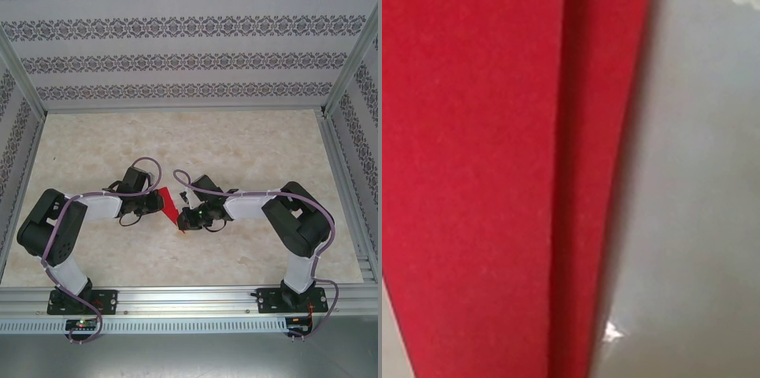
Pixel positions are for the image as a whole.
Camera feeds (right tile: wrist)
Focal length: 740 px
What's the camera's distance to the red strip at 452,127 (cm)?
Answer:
Estimated at 7.9 centimeters.
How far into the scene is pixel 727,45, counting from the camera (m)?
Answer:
I'd estimate 0.067 meters.
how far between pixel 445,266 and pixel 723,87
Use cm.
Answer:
Straight line: 3.6 centimeters.
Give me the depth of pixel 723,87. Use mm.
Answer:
About 67 millimeters.
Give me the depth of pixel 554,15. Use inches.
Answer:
2.8 inches from the camera.
